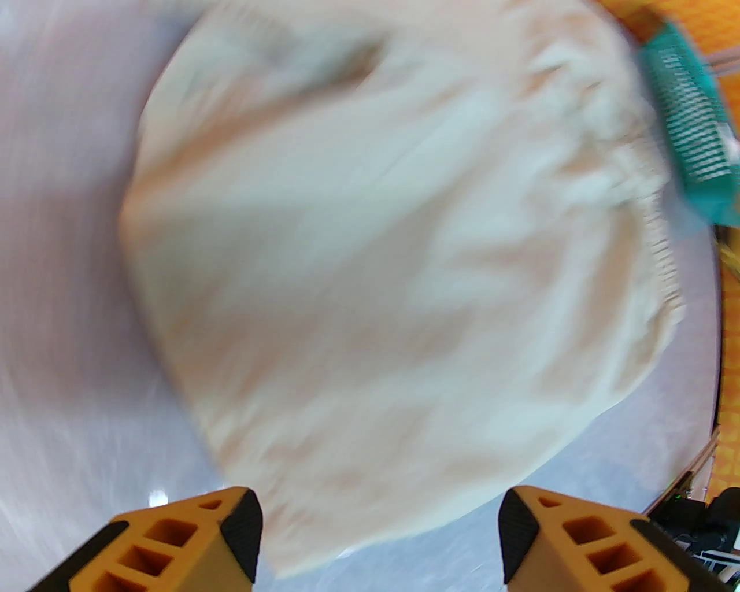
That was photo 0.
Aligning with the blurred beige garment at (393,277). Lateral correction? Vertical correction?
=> right 2 cm, up 1 cm
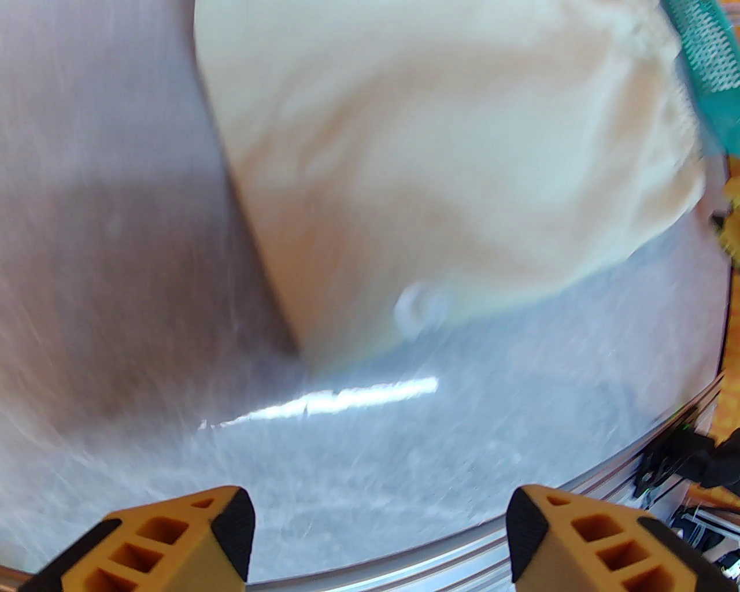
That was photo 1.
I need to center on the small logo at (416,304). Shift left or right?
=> right
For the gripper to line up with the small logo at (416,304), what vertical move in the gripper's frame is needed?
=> up 1 cm
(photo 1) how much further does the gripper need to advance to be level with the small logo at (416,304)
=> 8 cm
